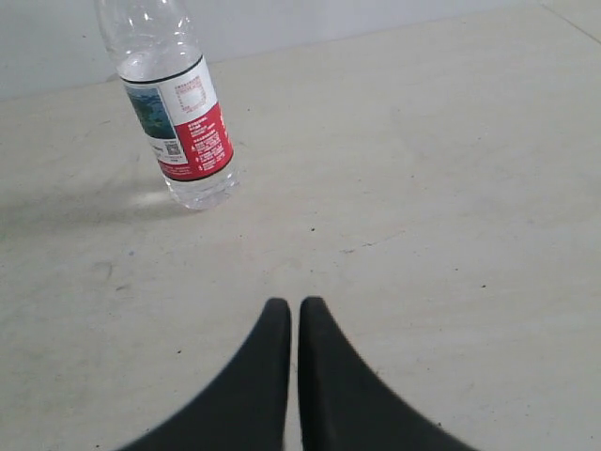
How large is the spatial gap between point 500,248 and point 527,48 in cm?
32.0

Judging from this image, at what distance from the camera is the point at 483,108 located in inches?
17.76

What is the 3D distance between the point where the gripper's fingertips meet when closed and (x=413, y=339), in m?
0.178

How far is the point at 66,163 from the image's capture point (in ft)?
1.632

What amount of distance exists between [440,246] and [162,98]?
0.221 meters

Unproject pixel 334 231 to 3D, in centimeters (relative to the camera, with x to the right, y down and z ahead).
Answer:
(2.7, 2.0, 35.5)

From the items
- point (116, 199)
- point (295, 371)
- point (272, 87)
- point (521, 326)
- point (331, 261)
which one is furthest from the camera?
point (272, 87)

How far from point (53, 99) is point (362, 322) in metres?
0.551

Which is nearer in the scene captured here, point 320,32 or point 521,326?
point 521,326

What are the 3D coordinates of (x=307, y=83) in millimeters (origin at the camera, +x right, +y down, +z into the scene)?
(10, -146, 552)

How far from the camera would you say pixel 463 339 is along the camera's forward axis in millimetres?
272

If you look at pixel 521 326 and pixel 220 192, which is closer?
pixel 521 326

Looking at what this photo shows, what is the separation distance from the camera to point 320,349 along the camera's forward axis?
8.9cm

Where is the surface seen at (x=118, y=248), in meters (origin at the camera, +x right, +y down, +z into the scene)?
(-0.148, 0.035, 0.381)

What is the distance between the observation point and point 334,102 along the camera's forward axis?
50.5 centimetres

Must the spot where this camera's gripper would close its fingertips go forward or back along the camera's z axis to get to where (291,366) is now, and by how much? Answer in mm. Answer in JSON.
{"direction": "back", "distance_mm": 25}

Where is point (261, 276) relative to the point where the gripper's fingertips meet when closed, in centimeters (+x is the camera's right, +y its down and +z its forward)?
(-2.7, 1.9, 21.3)

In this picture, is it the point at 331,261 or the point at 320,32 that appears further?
the point at 320,32

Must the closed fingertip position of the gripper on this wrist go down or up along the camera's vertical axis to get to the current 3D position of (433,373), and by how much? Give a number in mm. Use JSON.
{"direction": "down", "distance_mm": 61}

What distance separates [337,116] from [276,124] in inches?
2.56

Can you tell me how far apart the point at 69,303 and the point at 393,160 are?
28.5 cm

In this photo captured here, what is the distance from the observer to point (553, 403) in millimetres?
238

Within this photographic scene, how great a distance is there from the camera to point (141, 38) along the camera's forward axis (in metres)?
0.310

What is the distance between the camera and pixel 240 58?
2.090 feet

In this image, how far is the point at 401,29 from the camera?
2.053 ft

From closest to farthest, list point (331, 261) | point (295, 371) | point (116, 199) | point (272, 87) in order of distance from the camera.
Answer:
point (295, 371), point (331, 261), point (116, 199), point (272, 87)

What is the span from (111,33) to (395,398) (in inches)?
12.27
